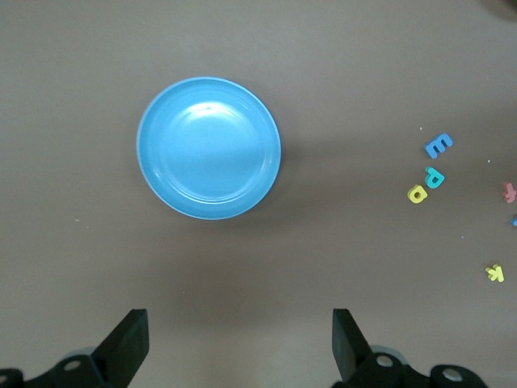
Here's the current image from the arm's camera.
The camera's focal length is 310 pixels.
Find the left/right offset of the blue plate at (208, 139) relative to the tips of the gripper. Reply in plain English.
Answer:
The left/right gap between the gripper fingers and the blue plate at (208, 139) measures 0.064m to the left.
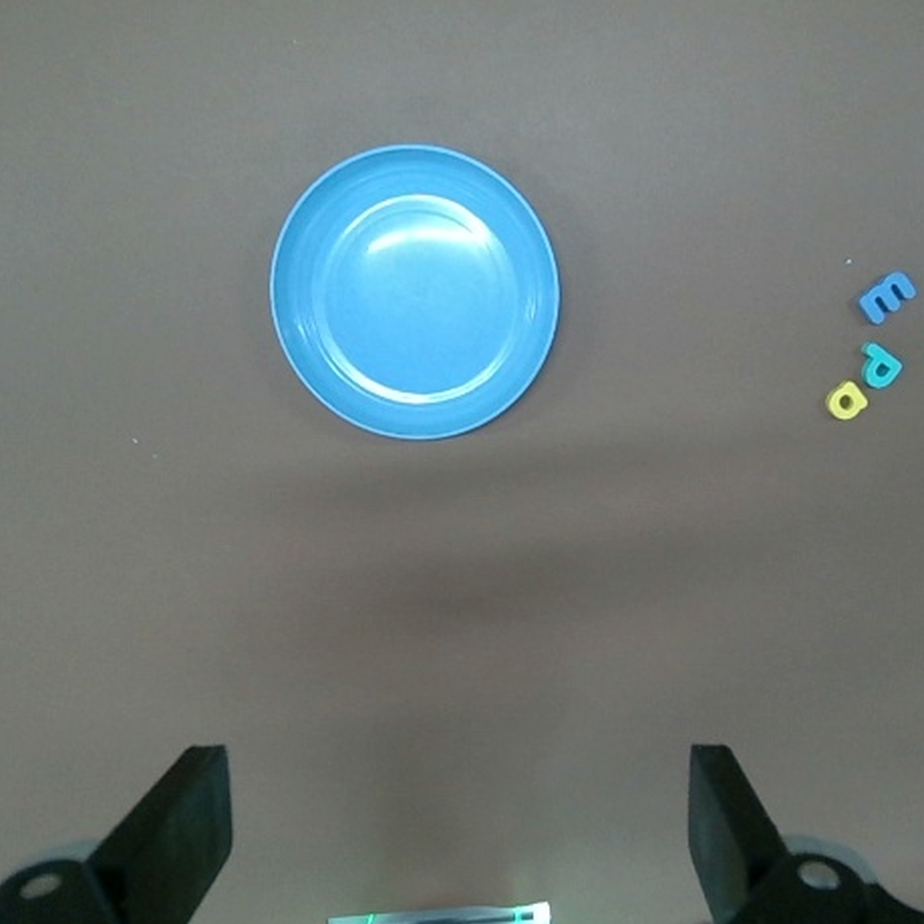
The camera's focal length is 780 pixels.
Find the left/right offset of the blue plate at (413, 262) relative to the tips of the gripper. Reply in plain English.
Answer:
The left/right gap between the gripper fingers and the blue plate at (413, 262) measures 0.058m to the left.
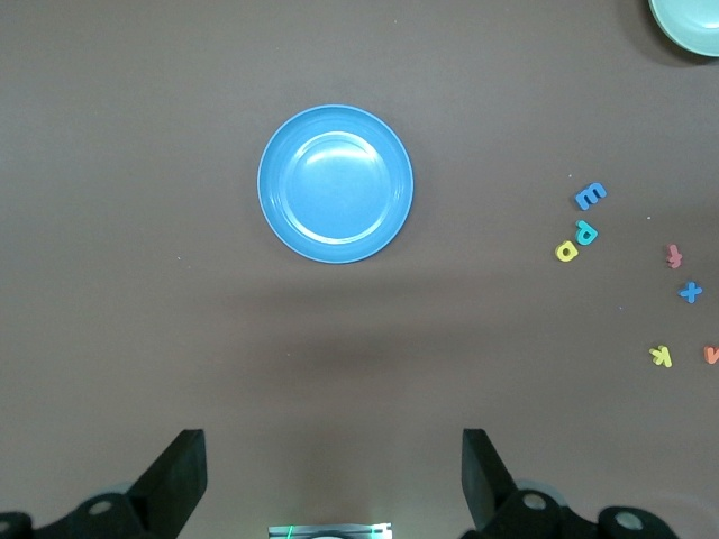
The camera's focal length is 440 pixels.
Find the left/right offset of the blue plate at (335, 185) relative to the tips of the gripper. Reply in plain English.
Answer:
The left/right gap between the gripper fingers and the blue plate at (335, 185) measures 0.026m to the left.
